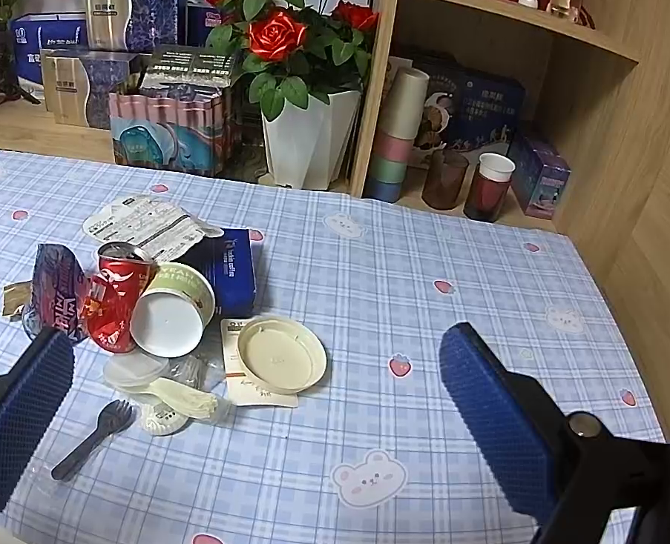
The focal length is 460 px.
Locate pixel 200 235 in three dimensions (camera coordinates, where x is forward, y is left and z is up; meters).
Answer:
(0.473, 0.143, 0.038)

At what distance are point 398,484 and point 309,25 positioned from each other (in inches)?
23.96

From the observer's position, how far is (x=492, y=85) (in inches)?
34.15

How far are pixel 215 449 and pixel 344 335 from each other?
19.7cm

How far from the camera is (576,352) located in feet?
1.796

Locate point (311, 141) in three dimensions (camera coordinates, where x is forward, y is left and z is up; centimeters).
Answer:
(70.6, 3.5, 20.6)

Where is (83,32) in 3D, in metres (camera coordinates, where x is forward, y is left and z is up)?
(0.813, 0.558, 0.533)

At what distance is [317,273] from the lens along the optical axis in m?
0.586

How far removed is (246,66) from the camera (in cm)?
60.3

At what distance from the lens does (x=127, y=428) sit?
372 millimetres

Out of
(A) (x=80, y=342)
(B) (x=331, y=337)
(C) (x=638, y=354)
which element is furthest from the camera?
(C) (x=638, y=354)

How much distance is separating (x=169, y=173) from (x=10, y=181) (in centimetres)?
28.1

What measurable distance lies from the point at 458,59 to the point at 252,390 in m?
0.805

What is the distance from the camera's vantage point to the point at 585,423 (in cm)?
7.8

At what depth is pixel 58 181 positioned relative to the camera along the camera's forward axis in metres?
0.636

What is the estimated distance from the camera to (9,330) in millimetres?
410

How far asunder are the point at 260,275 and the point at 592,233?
1.971ft

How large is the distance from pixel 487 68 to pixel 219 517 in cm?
94.9

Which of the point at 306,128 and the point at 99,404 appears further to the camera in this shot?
the point at 306,128

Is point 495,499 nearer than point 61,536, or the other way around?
point 61,536

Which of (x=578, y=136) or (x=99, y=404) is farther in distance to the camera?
(x=578, y=136)

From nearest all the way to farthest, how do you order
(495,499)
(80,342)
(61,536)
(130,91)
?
(61,536) → (495,499) → (80,342) → (130,91)

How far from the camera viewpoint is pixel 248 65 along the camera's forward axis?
0.601 m
